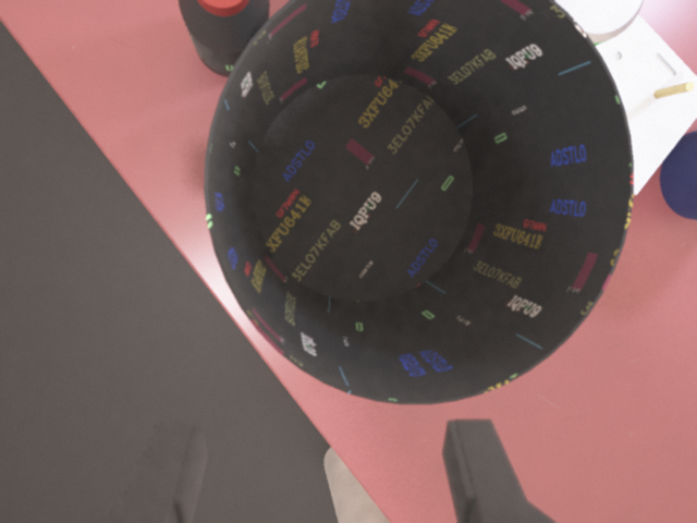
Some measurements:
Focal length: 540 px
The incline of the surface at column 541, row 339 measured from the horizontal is 90°.
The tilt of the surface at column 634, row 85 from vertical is 90°.
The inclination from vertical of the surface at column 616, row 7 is 90°.
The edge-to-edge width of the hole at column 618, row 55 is 0.7 cm.
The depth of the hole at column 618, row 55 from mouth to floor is 0.3 cm.
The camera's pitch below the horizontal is 78°.
